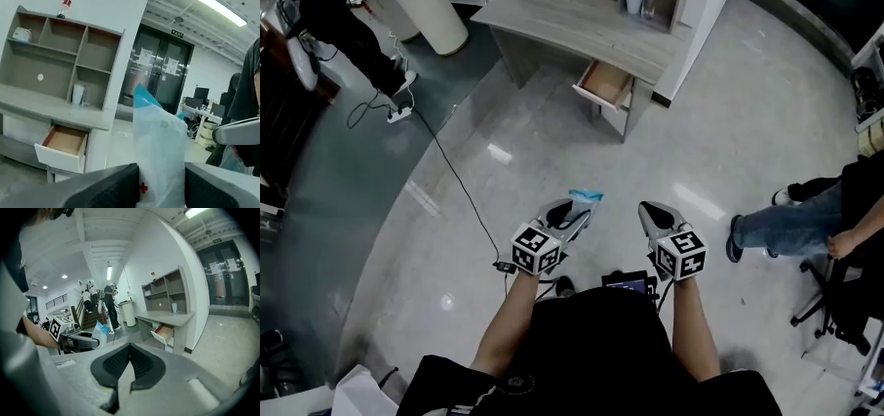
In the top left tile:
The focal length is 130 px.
The distance separating point (219,172) and the thin crinkly plastic packet @ (162,140) is roughly 0.04 metres.
Weighing the thin crinkly plastic packet @ (162,140) against point (39,94) for camera distance, the nearer is the thin crinkly plastic packet @ (162,140).
Relative to the camera, point (203,31) sits at a depth of 3.06 metres.
The distance separating point (203,31) and point (104,164) is roughly 3.89 metres.
From the lens, point (164,94) is about 3.96 metres away.
In this image, the depth of point (104,164) is roughly 1.19 metres.
Judging by eye, point (190,19) is 2.55 metres from the camera.
